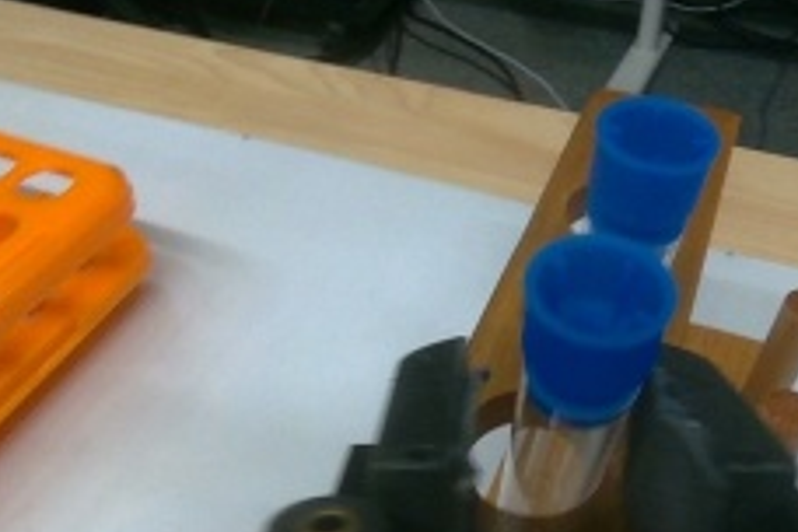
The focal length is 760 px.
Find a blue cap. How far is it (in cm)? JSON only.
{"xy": [596, 285], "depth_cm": 7.1}
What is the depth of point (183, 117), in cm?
36.5
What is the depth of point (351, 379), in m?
0.234
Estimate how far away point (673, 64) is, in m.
1.573
